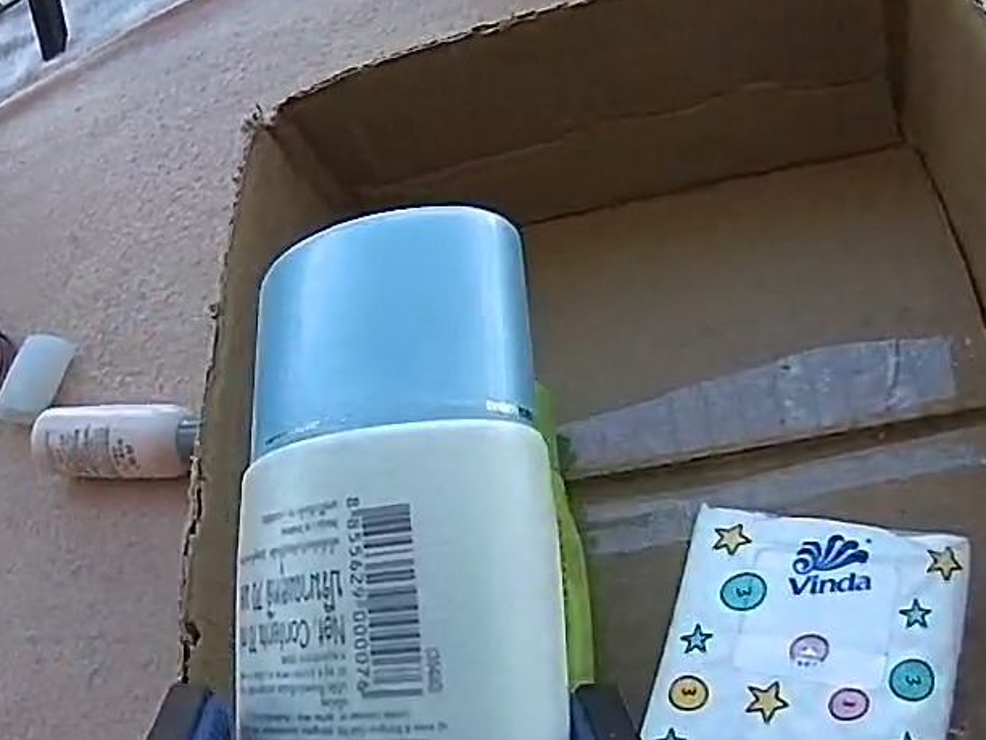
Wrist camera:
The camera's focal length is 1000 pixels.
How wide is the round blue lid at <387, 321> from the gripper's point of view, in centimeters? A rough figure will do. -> Around 4 cm
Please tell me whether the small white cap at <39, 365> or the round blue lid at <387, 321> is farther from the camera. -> The small white cap
